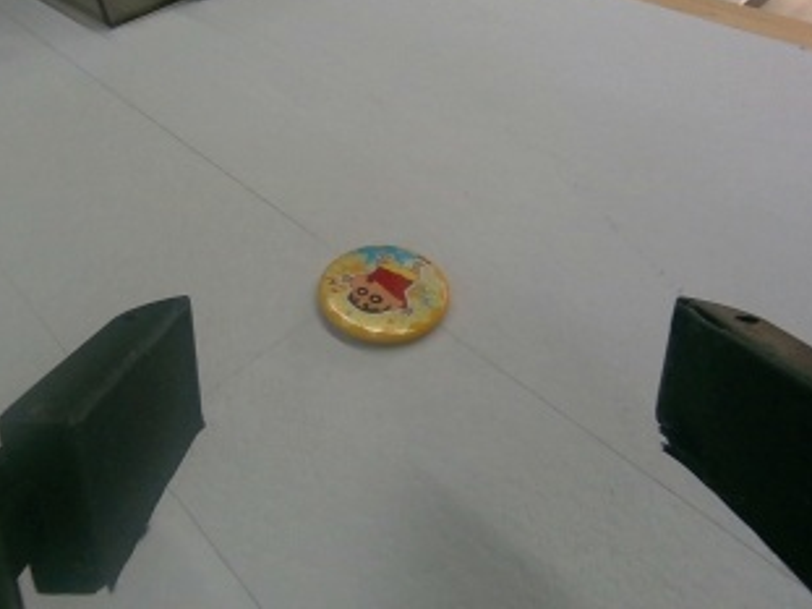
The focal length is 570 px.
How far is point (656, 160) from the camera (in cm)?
24.8
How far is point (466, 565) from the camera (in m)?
0.140
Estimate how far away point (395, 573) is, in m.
0.139
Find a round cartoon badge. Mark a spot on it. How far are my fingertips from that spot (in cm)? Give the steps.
Where the fingertips would meet: at (422, 327), depth: about 11.2 cm
Round cartoon badge: at (385, 286), depth: about 19.1 cm
Forward = object depth - fingertip depth = 19.1 - 11.2 = 7.9 cm
Right of the fingertips: about -0.6 cm
Down from the fingertips: about -0.9 cm
Straight-line distance = sqrt(forward^2 + right^2 + down^2) = sqrt(7.9^2 + (-0.6)^2 + (-0.9)^2) = 8.0 cm
